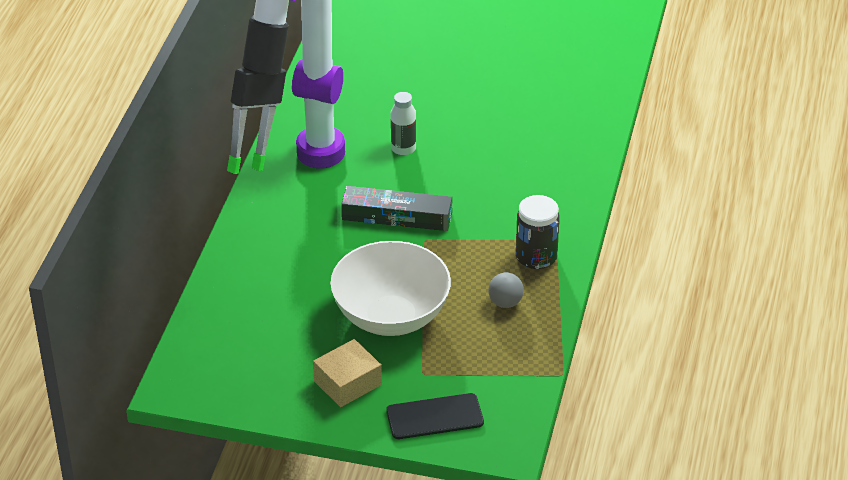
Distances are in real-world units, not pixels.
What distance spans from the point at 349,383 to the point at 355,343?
0.272ft

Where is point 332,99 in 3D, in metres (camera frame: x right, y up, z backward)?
(-0.154, 0.237, -3.544)

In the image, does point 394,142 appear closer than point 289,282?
No

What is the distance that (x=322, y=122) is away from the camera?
359.0 centimetres

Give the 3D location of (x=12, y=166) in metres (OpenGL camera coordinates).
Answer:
(-0.957, 0.171, -4.886)

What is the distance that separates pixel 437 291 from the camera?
336.5 cm

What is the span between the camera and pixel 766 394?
4.342 m

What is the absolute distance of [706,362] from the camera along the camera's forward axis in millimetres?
4411

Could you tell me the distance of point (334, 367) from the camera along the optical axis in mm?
3222

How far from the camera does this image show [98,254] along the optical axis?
10.801 feet

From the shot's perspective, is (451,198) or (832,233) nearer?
(451,198)

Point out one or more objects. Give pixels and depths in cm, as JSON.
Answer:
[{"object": "box", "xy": [396, 208], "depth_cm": 350.6}]

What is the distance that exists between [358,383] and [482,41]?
3.062 feet

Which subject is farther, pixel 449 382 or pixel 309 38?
pixel 309 38

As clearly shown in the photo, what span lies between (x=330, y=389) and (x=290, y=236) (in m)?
0.380

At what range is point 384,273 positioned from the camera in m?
3.408

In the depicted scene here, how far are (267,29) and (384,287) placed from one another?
48.1 centimetres

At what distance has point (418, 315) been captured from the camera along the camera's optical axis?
3.362 meters
